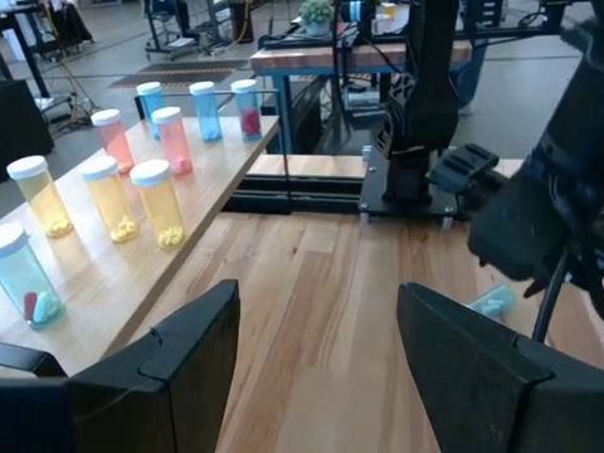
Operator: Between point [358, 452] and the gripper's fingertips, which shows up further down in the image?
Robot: Point [358, 452] is further down in the image.
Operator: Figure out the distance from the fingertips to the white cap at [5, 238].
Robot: Estimated at 19.4 centimetres.
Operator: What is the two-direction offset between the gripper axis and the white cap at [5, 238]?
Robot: Go 16.2 centimetres left and 2.3 centimetres down.
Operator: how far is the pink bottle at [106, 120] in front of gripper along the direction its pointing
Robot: The pink bottle at [106, 120] is 29.5 centimetres ahead.
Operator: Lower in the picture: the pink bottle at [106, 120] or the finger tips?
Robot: The finger tips are lower in the picture.
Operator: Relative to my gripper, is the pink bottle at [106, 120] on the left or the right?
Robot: Going by the photo, left.
